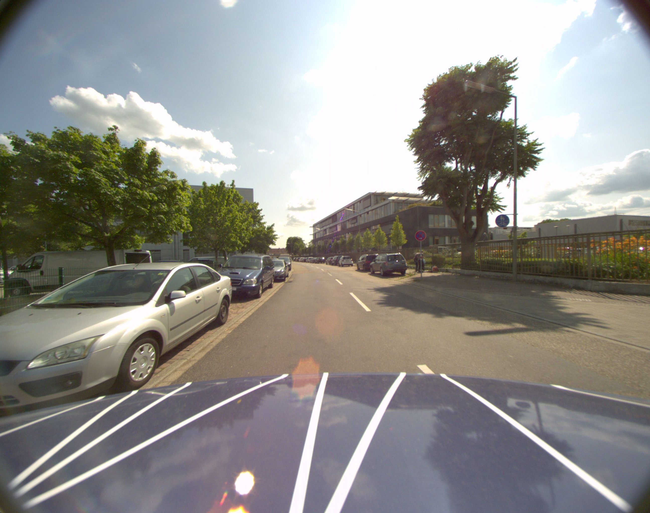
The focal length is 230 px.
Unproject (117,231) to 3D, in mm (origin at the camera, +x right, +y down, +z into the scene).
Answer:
(-9625, -1252, 10509)

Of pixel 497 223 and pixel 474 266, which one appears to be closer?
pixel 497 223

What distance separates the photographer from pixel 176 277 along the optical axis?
3.89 m

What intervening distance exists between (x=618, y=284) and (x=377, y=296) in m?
8.30

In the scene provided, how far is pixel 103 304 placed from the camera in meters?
4.06

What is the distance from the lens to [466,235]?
49.0 feet

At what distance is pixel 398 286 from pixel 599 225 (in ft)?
264

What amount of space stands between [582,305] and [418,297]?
179 inches

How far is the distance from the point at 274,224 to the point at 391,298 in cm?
2804

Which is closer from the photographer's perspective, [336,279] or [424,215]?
[336,279]

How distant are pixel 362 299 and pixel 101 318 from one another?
7.18 m

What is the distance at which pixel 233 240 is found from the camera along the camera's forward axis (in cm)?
1943

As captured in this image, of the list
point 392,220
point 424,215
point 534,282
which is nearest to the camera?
point 534,282

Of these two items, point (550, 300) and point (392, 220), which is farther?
point (392, 220)

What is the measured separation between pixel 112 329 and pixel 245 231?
2226cm

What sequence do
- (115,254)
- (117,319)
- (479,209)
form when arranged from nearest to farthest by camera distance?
1. (117,319)
2. (115,254)
3. (479,209)

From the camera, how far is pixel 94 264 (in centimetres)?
1053

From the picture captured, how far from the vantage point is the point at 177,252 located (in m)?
41.2

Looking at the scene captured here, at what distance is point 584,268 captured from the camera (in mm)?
8124

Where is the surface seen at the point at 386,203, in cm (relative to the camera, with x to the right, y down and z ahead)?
(1255, -1160, 4752)

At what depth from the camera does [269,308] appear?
756 cm

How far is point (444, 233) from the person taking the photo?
1564 inches

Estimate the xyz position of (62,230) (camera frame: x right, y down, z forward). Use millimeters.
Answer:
(-11212, -1202, 9701)
